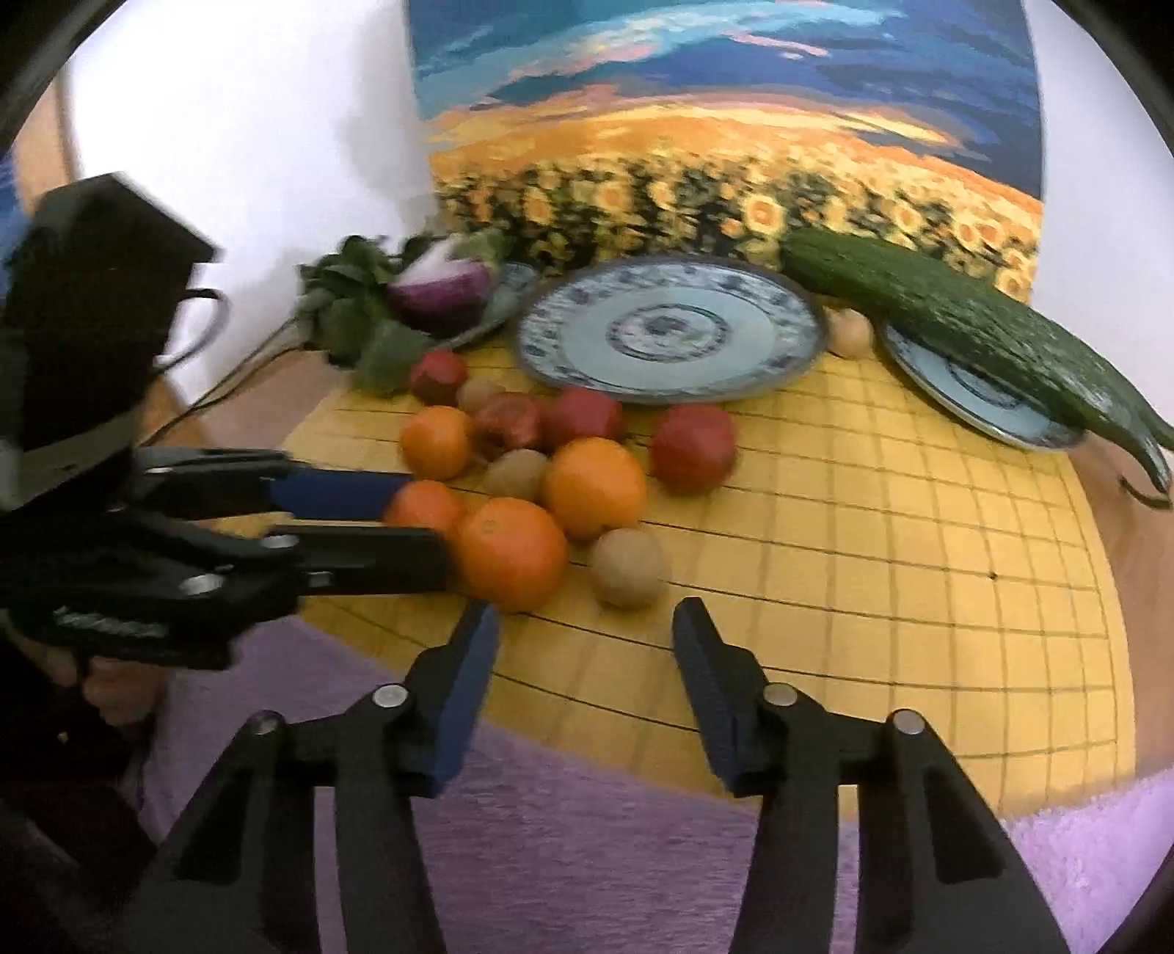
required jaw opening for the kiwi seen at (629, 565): 24 millimeters
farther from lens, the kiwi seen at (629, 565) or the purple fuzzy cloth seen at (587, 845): the kiwi
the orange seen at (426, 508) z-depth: 139 millimeters
